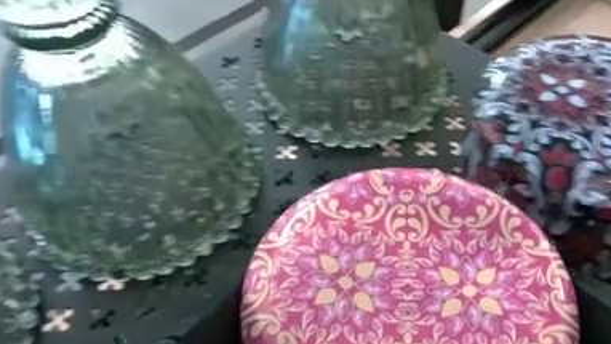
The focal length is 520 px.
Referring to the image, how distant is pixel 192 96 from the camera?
14.1 cm

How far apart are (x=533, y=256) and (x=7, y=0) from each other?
0.370 feet

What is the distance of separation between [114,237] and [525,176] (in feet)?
0.334

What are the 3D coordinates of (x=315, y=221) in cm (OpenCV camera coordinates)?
(0.2, 1.0, 10.2)

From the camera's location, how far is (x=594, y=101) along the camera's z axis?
121mm

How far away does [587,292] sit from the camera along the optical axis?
88 mm

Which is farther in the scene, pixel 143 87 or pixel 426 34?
pixel 426 34

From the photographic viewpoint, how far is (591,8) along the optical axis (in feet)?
1.478

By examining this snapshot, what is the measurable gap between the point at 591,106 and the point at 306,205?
0.242ft

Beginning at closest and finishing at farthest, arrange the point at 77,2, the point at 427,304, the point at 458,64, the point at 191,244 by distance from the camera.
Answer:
the point at 427,304
the point at 77,2
the point at 191,244
the point at 458,64

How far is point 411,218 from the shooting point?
0.101m

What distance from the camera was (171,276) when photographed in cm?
14.7

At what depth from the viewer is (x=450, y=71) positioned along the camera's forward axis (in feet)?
0.639

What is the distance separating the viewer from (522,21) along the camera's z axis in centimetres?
42.8

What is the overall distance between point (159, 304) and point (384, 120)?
0.284ft

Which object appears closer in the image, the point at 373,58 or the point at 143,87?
the point at 143,87

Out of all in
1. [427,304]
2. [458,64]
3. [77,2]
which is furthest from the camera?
[458,64]

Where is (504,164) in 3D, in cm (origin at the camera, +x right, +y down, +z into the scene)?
(4.6, -0.2, 11.6)

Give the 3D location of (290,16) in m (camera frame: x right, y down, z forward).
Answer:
(-0.004, -0.046, 0.161)

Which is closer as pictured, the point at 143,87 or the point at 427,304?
the point at 427,304

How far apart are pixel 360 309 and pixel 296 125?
95 mm

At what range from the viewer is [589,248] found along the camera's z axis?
0.363 feet

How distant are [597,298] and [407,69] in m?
0.095
